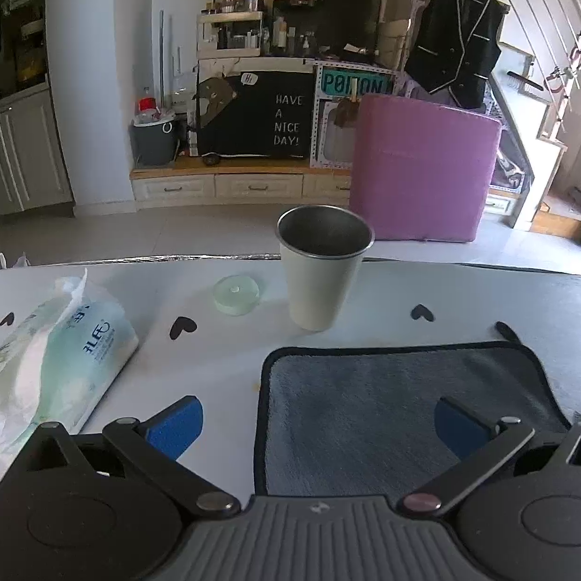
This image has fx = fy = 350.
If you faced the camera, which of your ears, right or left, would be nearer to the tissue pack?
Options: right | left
right
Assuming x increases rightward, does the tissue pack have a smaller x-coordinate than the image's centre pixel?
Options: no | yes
yes
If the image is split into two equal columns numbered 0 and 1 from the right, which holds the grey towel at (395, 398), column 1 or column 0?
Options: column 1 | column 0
column 0
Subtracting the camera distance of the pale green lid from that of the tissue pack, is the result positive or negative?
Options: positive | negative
negative
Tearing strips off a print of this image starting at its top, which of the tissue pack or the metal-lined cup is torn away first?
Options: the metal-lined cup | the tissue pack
the metal-lined cup
